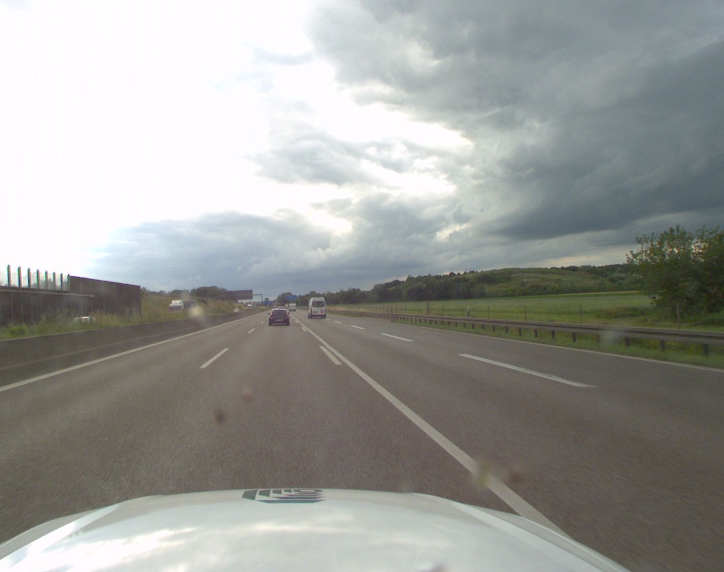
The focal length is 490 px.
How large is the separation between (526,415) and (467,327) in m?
21.9

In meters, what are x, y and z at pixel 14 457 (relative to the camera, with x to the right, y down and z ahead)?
(-3.69, 1.80, 4.58)

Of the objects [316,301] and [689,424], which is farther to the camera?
[316,301]

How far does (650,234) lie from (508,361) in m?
42.4

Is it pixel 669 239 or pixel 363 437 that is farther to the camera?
pixel 669 239

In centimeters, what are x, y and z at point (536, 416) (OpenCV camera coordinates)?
(226, 175, 707)

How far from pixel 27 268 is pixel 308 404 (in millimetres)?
53706

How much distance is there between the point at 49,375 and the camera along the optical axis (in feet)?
35.3

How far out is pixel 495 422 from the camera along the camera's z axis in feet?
21.7

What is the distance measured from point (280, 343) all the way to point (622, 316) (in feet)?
148

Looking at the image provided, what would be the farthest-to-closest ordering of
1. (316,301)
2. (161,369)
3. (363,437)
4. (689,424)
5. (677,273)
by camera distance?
(316,301)
(677,273)
(161,369)
(689,424)
(363,437)

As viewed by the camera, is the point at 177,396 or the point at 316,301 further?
the point at 316,301

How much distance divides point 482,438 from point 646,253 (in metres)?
49.4

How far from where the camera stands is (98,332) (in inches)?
625

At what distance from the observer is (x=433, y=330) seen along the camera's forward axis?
1157 inches

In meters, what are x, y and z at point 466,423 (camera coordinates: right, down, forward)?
(1.25, 1.74, 6.50)

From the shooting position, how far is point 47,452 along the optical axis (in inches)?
187

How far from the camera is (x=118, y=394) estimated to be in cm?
830

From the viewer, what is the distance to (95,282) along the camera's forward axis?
66.3 meters

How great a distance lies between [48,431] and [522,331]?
20072 mm

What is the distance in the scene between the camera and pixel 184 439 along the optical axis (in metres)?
5.54

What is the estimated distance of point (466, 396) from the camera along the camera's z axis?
27.9 ft

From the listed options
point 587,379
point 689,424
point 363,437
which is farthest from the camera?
point 587,379
